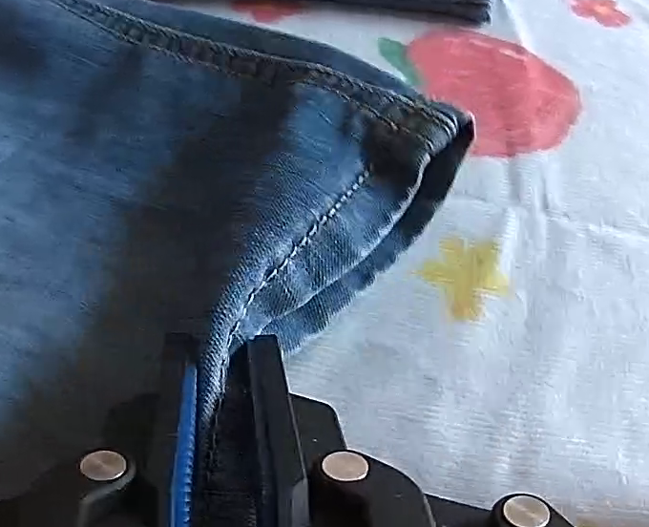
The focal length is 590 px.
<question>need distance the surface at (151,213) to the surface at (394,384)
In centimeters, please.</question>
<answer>7.4 centimetres</answer>
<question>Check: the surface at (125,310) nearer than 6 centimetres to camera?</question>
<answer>no</answer>
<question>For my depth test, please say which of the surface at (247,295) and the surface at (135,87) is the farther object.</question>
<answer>the surface at (135,87)</answer>
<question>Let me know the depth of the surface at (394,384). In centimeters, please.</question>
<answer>14.1 centimetres</answer>
